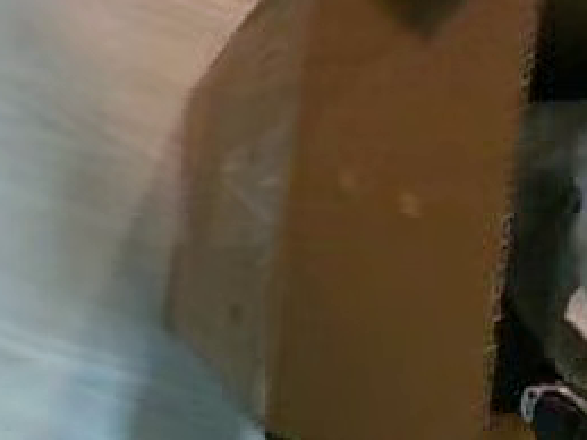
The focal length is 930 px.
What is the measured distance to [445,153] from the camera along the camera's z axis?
33.1 cm

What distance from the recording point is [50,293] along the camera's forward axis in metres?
0.625

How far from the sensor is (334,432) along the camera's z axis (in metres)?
0.348

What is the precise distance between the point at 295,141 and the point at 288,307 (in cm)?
6.6

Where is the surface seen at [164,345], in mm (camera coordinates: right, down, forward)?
(-90, 87, 628)

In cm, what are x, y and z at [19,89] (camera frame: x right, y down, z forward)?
(-18.6, -8.8, 61.9)

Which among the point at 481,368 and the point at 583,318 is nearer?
the point at 481,368

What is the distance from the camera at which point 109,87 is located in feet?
2.087

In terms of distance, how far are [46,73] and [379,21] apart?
1.117 ft

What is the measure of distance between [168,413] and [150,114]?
8.26 inches

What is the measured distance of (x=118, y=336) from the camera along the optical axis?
0.633 metres

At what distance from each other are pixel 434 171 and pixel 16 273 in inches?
14.84

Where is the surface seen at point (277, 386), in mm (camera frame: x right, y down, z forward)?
(-7, 68, 373)

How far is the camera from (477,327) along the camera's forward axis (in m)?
0.313

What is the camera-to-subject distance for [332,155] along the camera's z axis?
0.361m

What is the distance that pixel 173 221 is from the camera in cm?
63.5

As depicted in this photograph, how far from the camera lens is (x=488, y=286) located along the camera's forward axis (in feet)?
1.027

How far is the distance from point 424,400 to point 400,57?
12.3 cm

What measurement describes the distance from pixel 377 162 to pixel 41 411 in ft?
1.227
